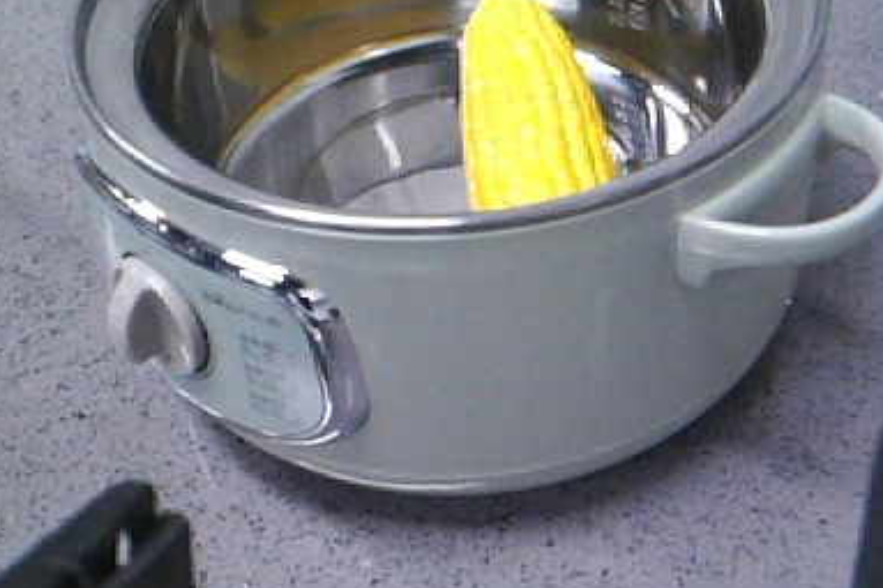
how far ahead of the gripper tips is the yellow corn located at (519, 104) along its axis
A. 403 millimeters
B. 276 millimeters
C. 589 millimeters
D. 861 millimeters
B. 276 millimeters
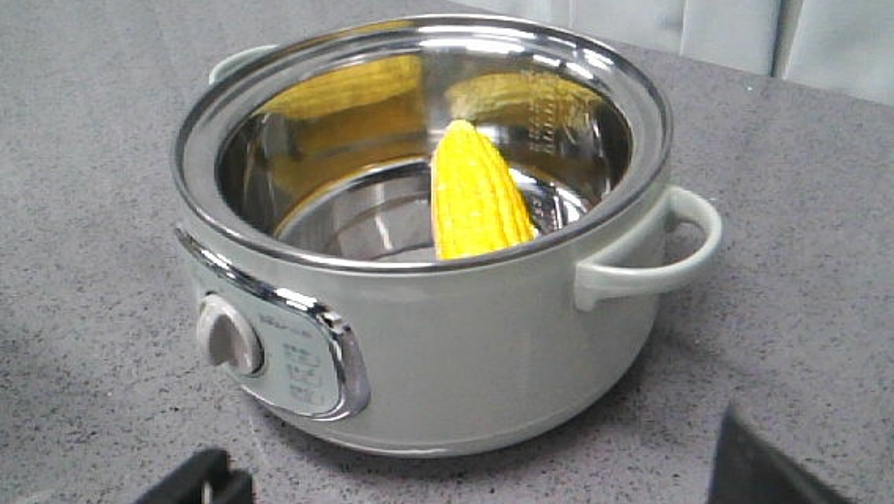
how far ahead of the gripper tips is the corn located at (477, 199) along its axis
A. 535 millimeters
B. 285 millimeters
B. 285 millimeters
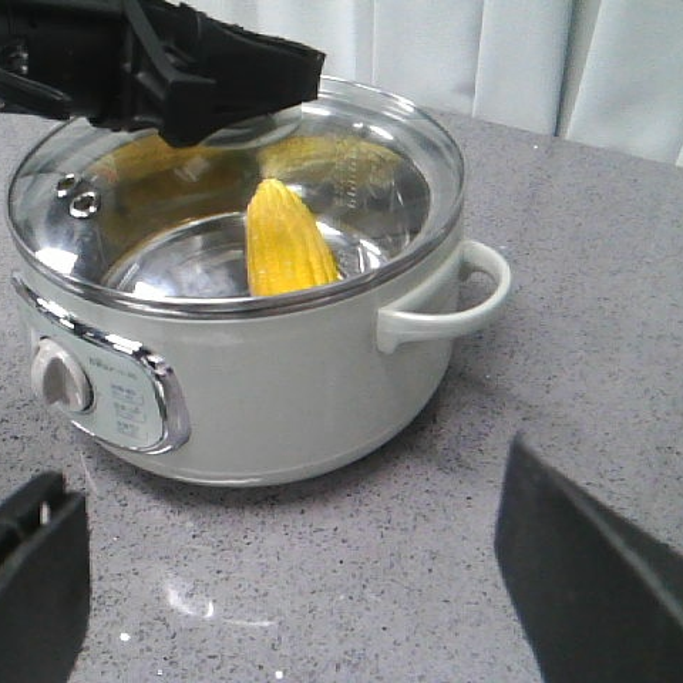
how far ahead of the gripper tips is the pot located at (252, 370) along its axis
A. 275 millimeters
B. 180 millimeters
B. 180 millimeters
